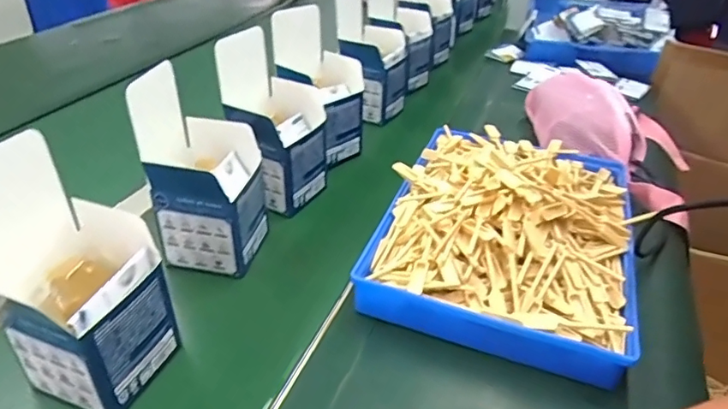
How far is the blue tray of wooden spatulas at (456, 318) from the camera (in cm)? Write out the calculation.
Endpoints: (350, 273), (635, 271)
True span ≈ 29.0 cm
Span in pixels = √((635 − 350)² + (273 − 271)²) = 285 px
Focal length ≈ 530 px
Depth = focal length × true span / span in pixels = 530 × 29.0 / 285 = 53.9 cm
